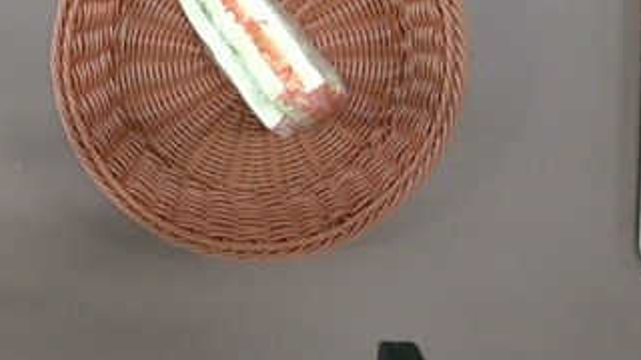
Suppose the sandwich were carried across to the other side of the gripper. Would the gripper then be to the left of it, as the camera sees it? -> no
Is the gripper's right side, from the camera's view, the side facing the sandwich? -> yes
